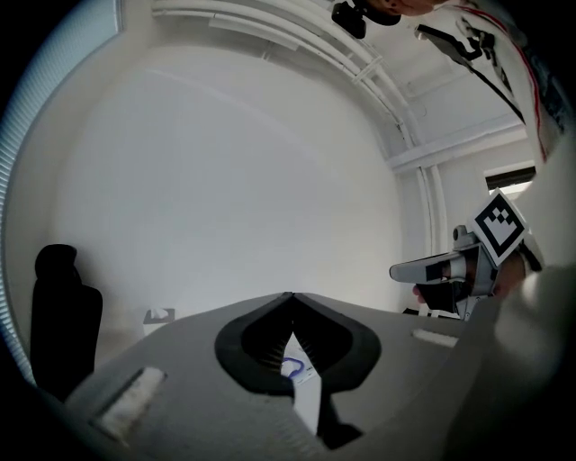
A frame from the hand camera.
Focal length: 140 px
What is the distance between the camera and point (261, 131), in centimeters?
64.0cm

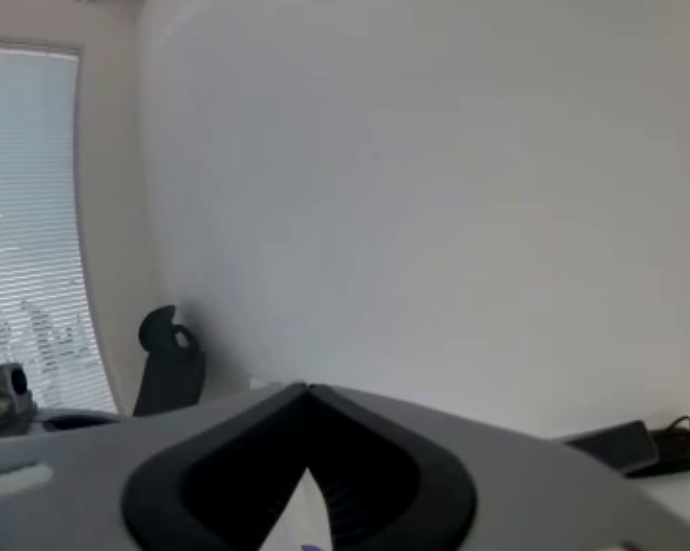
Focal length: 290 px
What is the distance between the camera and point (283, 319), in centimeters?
62.4cm

